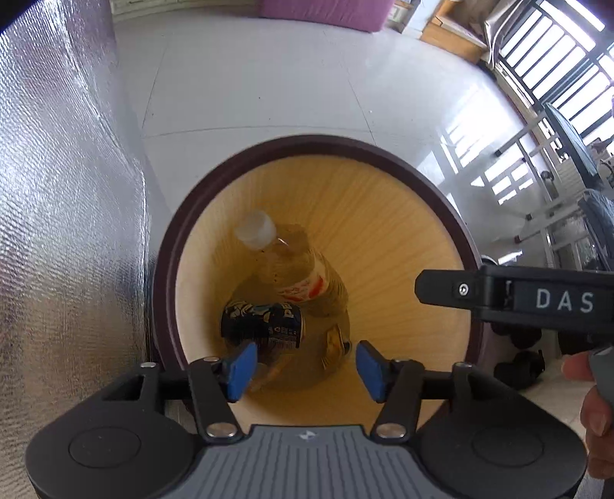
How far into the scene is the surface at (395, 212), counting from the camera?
25.5 cm
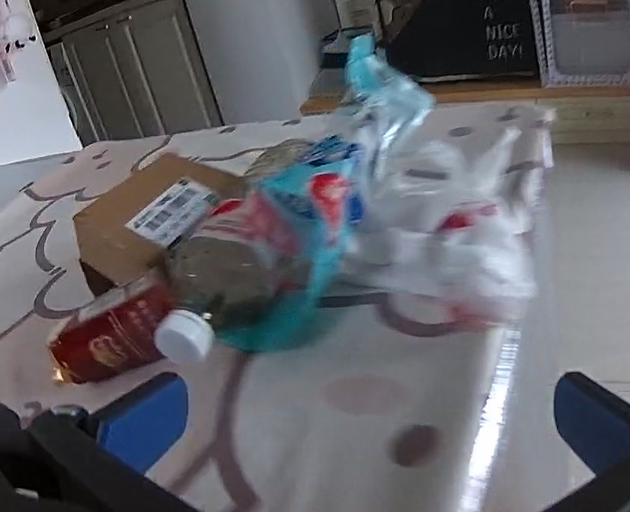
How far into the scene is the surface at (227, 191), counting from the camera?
45.8 cm
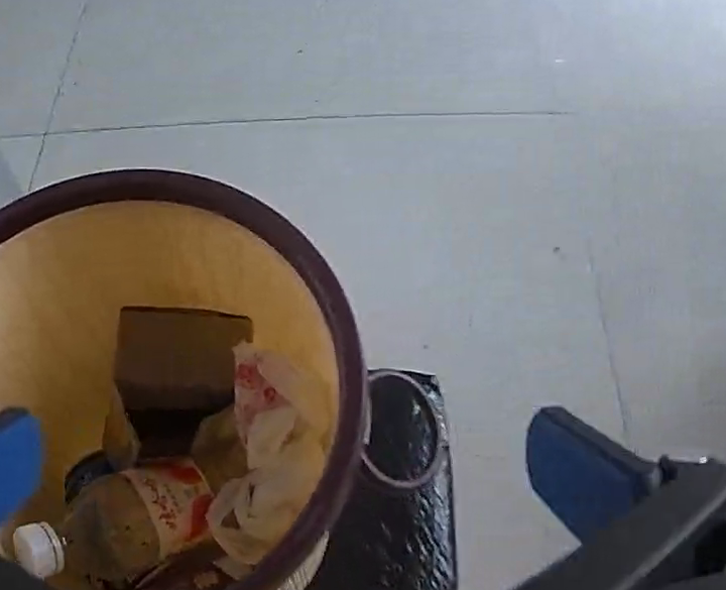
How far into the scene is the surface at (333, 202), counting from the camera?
103.4 cm
